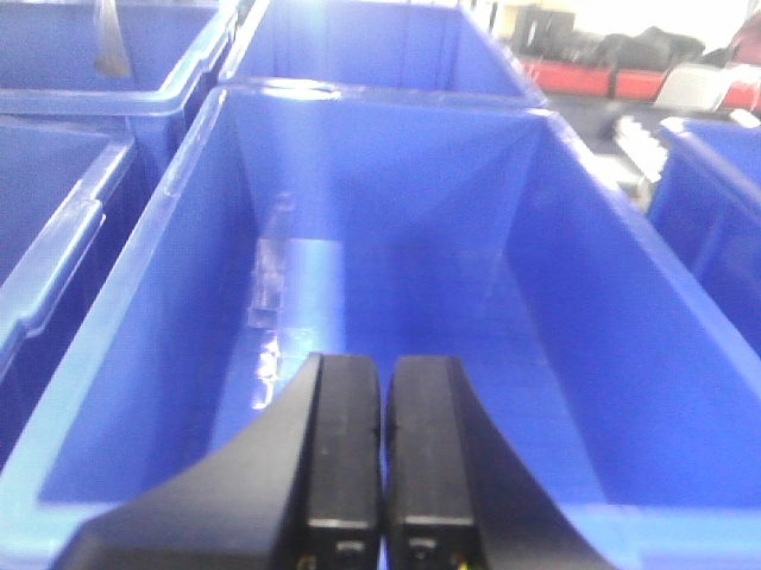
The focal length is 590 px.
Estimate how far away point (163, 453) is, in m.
0.377
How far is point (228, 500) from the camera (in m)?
0.069
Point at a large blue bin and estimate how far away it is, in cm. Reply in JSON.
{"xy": [315, 220], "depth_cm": 66.0}
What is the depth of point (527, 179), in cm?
62.9
